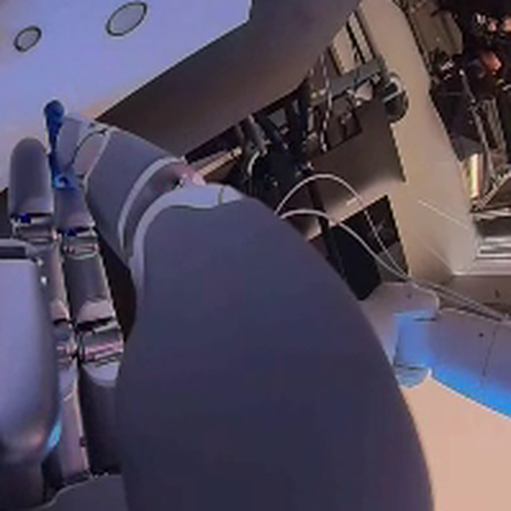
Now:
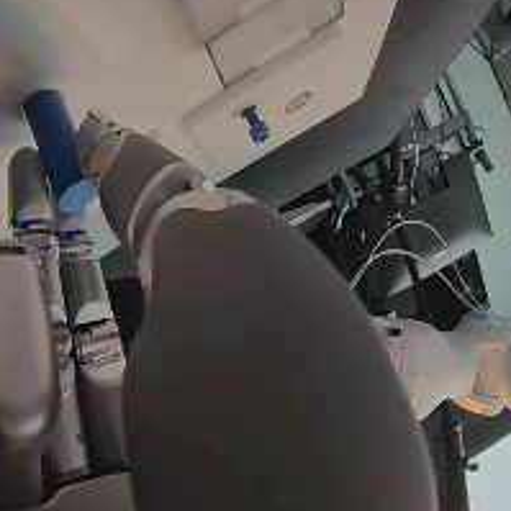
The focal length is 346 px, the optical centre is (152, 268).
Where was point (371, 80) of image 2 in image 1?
out of view
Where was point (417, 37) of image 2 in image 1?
out of view
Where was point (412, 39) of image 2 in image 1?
out of view
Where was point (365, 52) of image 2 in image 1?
out of view
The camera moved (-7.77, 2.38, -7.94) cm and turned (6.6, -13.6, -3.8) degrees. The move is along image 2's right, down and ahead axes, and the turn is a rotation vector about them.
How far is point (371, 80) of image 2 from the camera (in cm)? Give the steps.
Same point in image 1: out of view, so can't triangulate
Estimated depth: about 28.4 cm
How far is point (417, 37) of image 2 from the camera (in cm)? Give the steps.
Same point in image 1: out of view, so can't triangulate
Estimated depth: about 23.0 cm
